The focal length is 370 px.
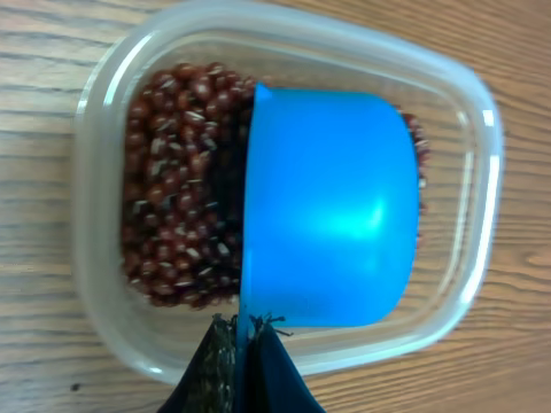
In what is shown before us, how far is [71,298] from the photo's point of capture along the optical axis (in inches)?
6.20

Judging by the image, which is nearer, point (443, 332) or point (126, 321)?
point (126, 321)

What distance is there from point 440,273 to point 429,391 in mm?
90

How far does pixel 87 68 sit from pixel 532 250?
338 millimetres

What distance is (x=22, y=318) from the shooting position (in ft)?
0.49

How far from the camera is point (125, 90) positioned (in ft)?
0.50

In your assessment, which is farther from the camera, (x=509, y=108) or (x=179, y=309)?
(x=509, y=108)

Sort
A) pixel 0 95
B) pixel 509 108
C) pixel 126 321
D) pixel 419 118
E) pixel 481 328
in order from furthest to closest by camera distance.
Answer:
1. pixel 481 328
2. pixel 509 108
3. pixel 419 118
4. pixel 126 321
5. pixel 0 95

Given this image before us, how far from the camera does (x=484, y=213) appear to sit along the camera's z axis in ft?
0.89

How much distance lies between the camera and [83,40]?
14.5cm

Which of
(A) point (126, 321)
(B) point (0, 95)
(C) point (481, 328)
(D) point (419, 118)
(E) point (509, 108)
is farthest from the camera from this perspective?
(C) point (481, 328)

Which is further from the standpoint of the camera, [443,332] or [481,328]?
[481,328]

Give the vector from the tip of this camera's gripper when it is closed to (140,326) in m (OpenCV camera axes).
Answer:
(-0.058, 0.023, 0.078)

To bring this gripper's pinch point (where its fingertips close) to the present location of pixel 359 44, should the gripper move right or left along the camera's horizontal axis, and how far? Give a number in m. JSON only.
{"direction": "right", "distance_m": 0.051}

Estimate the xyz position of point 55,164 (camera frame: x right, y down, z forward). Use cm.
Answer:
(-9.1, -1.7, 14.7)

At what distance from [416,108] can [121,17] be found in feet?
0.56

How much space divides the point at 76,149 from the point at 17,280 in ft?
0.20

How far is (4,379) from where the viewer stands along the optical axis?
0.15 m

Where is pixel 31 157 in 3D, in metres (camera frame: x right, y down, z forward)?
(-0.098, -0.020, 0.143)

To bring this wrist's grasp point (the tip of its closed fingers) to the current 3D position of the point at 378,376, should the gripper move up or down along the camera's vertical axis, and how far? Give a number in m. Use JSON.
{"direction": "down", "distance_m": 0.079}

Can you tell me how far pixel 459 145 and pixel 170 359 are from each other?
0.22 meters

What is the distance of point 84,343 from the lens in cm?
16.2

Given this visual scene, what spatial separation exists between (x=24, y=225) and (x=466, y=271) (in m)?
0.27

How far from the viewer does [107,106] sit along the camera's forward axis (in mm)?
150

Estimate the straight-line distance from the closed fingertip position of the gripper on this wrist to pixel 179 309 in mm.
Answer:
96

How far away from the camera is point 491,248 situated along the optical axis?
286 mm

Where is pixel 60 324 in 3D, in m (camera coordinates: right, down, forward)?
(-0.094, 0.052, 0.157)
